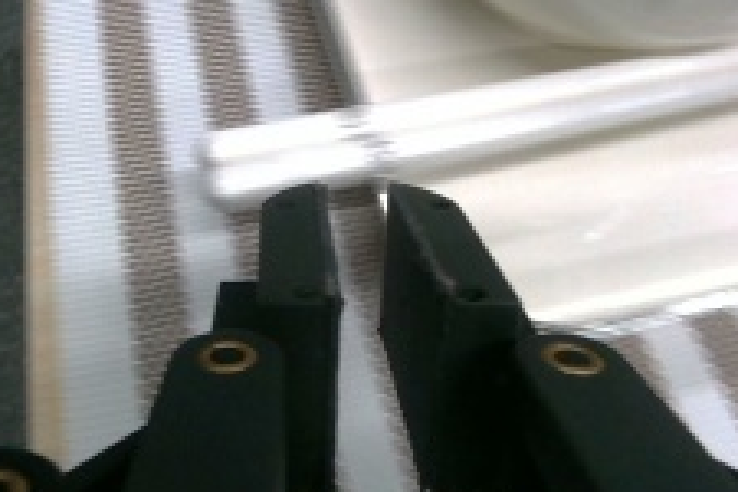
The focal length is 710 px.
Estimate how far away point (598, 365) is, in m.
0.070
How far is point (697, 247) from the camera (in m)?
0.157
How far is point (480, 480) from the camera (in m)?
0.079
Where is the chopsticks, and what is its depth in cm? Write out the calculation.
Position in the image: (582, 106)
Opposite edges: (590, 67), (602, 134)
Apparent size = √((602 - 590)² + (134 - 67)²) = 68 px
Physical size ≈ 1.5 cm
Distance from the camera = focal length · physical size / apparent size = 710 · 1.5 / 68 = 15.7 cm
